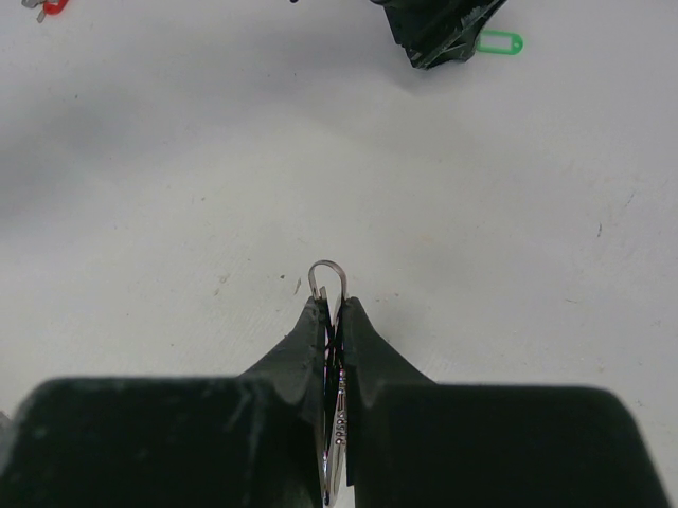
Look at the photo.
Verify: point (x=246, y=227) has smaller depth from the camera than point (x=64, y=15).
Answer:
Yes.
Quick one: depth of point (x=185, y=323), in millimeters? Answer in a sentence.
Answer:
It's roughly 362 millimeters from the lens.
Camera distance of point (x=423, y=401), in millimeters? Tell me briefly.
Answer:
Approximately 33 millimeters.
